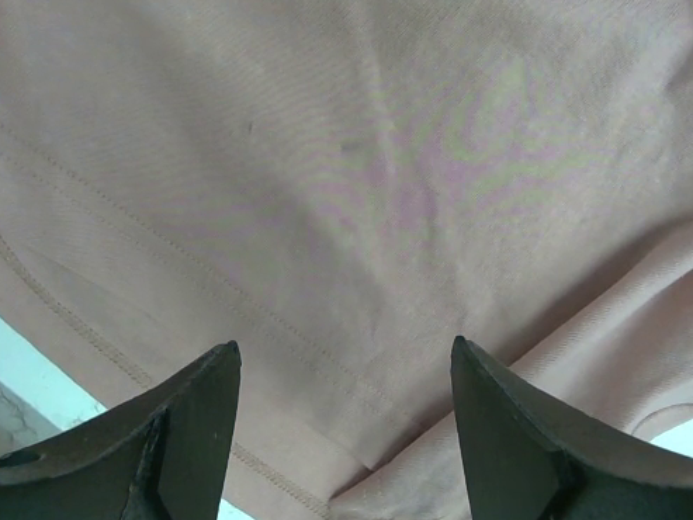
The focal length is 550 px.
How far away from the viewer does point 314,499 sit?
0.707ft

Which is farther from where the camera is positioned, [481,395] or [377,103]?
[377,103]

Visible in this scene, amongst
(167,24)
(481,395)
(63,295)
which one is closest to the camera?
(481,395)

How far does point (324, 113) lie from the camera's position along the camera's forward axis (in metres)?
0.169

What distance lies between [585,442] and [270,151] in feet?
0.410

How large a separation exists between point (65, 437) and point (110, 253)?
0.352ft

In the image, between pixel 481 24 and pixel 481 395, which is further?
pixel 481 24

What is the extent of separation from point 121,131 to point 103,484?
0.419ft

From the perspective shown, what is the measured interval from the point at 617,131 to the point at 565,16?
0.128 ft

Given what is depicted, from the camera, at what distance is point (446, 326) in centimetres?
19.3

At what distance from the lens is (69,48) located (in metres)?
0.160

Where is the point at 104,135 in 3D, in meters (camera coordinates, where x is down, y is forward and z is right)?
(-0.038, 0.169, -0.073)

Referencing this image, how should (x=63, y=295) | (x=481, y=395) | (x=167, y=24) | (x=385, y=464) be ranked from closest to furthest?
(x=481, y=395)
(x=167, y=24)
(x=63, y=295)
(x=385, y=464)

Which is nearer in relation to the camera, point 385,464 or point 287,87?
point 287,87

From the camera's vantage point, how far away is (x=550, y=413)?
0.092 m

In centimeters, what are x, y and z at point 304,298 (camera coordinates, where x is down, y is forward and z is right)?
(1.3, 18.8, -1.4)

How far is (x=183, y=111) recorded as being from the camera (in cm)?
16.7

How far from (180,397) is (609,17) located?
15.7cm

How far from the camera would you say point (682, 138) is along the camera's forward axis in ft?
0.571

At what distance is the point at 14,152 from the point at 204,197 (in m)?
0.058

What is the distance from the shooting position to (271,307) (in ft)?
0.621

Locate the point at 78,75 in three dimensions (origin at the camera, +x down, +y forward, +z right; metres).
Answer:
(-0.054, 0.163, -0.078)

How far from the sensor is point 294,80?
0.543 ft
